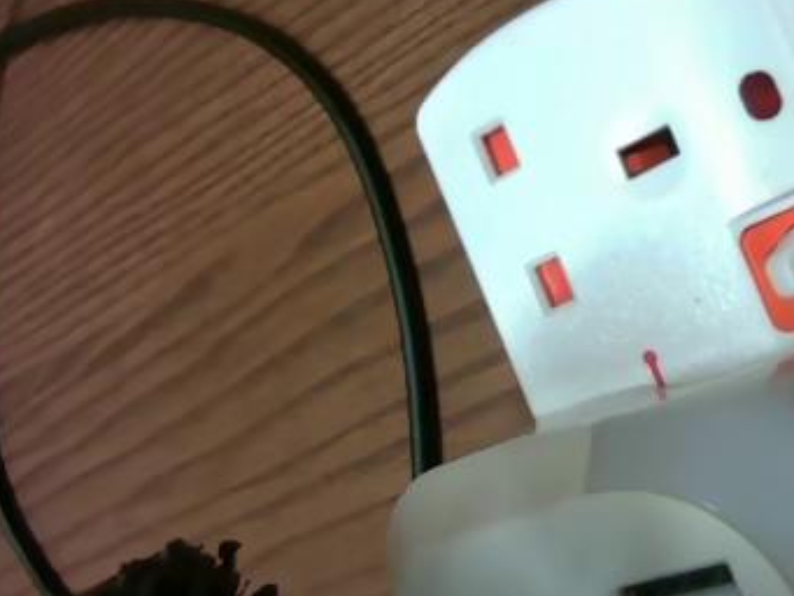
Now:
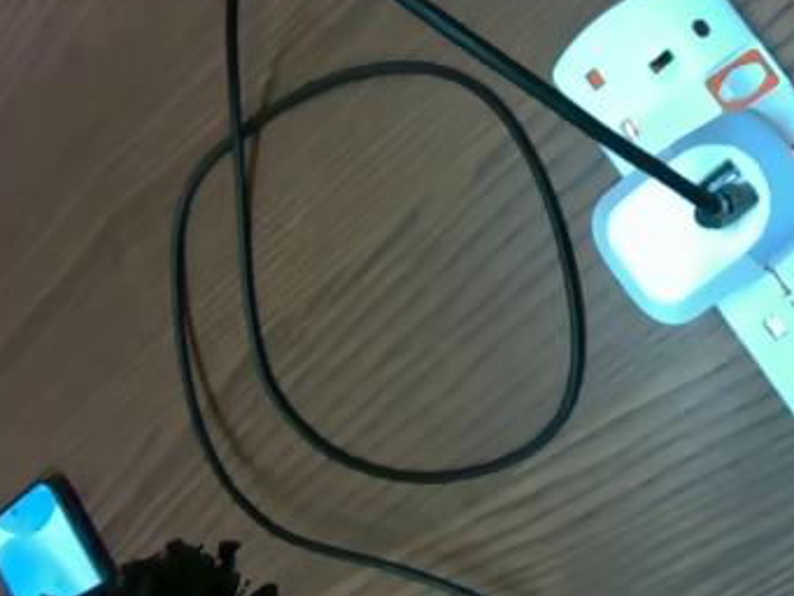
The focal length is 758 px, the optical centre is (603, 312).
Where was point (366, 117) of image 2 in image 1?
[151, 88]
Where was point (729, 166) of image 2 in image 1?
[724, 579]
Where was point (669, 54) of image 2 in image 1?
[670, 139]
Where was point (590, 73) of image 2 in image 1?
[491, 132]
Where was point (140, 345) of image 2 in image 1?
out of view
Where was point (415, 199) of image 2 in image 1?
[208, 254]
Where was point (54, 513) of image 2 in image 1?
out of view
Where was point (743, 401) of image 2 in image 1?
out of view
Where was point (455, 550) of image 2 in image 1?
out of view
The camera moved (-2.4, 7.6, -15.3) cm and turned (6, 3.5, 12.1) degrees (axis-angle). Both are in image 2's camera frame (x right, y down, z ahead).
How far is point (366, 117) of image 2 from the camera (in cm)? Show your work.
Same point in image 1: (151, 88)
Lens distortion: small
Corrected for the turn = (151, 88) rotated by (-6, -3.5, -12.1) degrees = (65, 270)
Shift in x = 65 - 366 = -301 px
Pixels from centre = 65 - 603 = -538 px
Depth = (focal length * move right - pixels from centre * move ahead) / shift = (758 * (-2.4) - (-538) * (-15.3)) / (-301) = (-1819.2 - 8231.4) / (-301) = -10050.6 / (-301) = 33.4 cm
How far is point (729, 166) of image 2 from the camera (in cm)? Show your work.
Same point in image 1: (724, 579)
Lens distortion: small
Corrected for the turn = (724, 579) rotated by (-6, -3.5, -12.1) degrees = (745, 640)
Shift in y = 640 - 166 = 474 px
Pixels from centre = 640 - 312 = 328 px
Depth = (focal length * move down - pixels from centre * move ahead) / shift = (758 * 7.6 - 328 * (-15.3)) / 474 = (5760.8 - (-5018.4)) / 474 = 10779.2 / 474 = 22.7 cm
